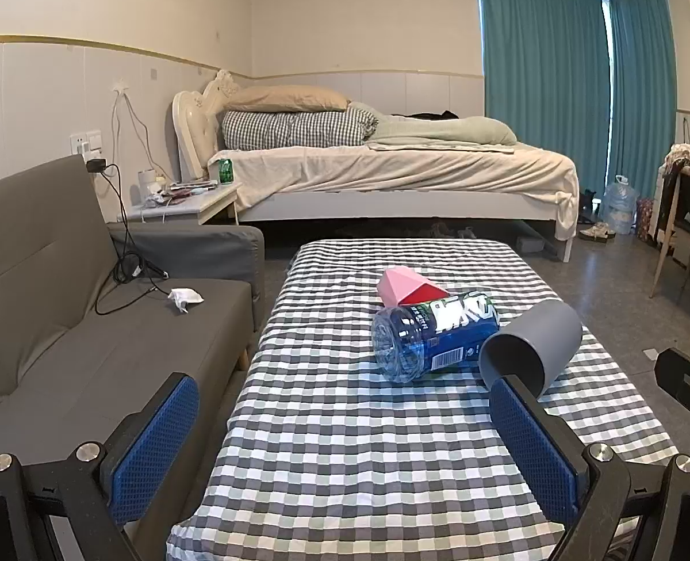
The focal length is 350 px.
point 554,454 camera distance - 0.068 m
point 321,282 camera distance - 0.510 m
point 444,317 camera distance - 0.302 m
